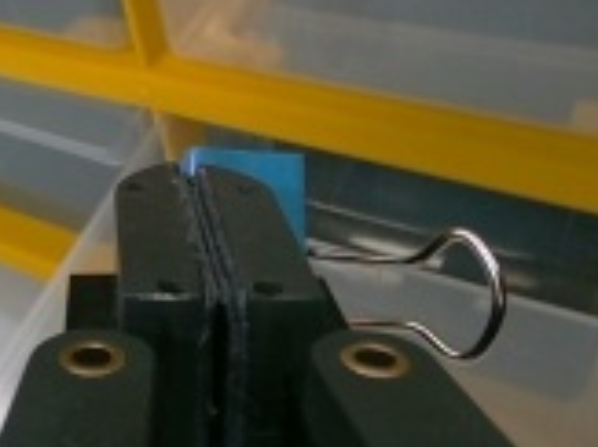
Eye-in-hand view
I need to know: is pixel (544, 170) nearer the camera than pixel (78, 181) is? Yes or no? yes
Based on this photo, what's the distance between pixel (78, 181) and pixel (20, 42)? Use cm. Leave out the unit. 6.2
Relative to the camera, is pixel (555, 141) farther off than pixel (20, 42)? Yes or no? no
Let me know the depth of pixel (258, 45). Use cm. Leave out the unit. 17.7
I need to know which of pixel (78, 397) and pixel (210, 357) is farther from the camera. pixel (210, 357)
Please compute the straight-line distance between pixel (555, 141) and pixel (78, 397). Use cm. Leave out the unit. 12.4
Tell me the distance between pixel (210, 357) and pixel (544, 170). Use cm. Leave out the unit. 10.1
